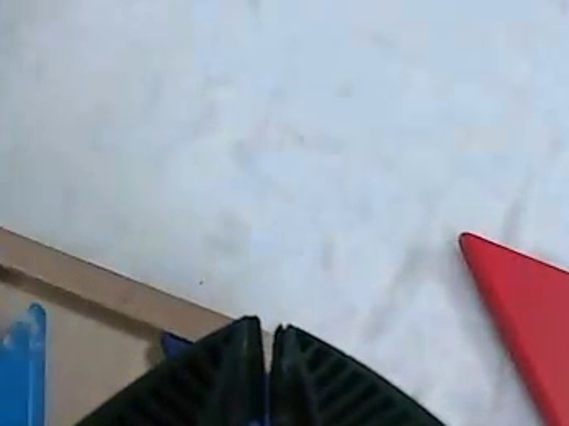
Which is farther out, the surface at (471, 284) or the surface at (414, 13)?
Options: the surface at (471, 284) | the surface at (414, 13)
the surface at (414, 13)
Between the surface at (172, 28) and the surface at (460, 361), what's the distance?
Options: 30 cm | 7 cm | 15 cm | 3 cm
15 cm
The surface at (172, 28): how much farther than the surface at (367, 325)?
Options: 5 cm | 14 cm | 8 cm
5 cm
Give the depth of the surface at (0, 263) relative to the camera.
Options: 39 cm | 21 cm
21 cm
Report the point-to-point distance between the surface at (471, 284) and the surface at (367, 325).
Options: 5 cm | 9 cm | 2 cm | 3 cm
3 cm
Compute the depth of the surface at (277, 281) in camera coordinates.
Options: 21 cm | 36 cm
21 cm
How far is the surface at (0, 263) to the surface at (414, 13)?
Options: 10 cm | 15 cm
15 cm
